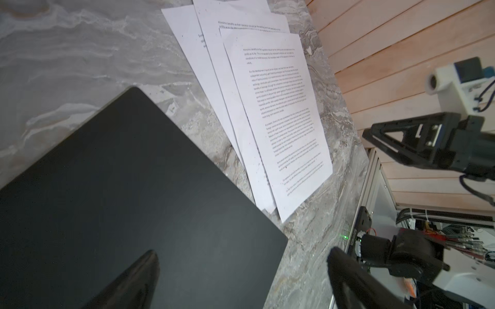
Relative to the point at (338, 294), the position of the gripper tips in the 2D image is higher.
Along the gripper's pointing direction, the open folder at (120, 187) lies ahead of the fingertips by 79 mm.
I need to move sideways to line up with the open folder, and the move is 116 mm left.
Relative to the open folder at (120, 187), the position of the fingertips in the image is lower.
